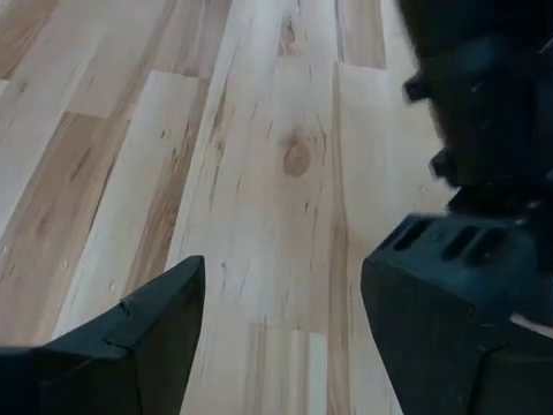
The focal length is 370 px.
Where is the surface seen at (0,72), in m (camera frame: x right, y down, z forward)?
(-0.186, -0.092, 0.241)

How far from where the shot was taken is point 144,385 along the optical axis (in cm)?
6.0

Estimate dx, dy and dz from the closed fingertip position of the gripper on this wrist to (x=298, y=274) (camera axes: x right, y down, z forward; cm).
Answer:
(0.8, 1.7, 9.3)

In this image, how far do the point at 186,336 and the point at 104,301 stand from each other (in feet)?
0.39

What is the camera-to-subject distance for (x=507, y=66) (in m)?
0.15

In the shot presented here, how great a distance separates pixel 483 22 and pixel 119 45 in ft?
0.77

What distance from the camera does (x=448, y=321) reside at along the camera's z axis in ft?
0.23

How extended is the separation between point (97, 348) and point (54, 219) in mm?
170

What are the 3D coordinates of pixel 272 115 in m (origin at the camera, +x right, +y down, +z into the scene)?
(-0.003, -0.063, 0.257)

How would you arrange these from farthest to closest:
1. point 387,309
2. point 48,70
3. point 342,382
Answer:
point 48,70 > point 342,382 > point 387,309

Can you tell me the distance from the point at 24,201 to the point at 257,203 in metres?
0.13

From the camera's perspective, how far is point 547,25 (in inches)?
5.77

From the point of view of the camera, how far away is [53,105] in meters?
0.23

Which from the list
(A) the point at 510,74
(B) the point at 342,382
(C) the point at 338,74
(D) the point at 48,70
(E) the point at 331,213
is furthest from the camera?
(C) the point at 338,74

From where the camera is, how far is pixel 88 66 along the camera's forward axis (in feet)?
0.84

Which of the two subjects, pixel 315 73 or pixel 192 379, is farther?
pixel 315 73

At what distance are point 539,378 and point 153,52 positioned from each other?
28.8 centimetres

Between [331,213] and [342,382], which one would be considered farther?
[331,213]

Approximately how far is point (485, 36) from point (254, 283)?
150 millimetres

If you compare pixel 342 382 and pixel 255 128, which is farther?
pixel 255 128

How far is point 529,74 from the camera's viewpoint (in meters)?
0.15

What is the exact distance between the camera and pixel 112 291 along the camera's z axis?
183mm

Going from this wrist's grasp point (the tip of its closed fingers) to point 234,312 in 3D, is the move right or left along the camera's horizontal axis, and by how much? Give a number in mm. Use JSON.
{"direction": "left", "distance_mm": 26}

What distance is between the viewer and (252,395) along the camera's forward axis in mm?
171

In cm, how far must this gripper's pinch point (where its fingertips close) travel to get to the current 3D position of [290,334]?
8.9

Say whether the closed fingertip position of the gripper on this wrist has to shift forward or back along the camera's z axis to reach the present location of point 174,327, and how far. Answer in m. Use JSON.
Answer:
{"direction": "back", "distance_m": 0.035}

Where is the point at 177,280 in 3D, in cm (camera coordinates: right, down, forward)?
(-2.3, 1.7, 8.5)
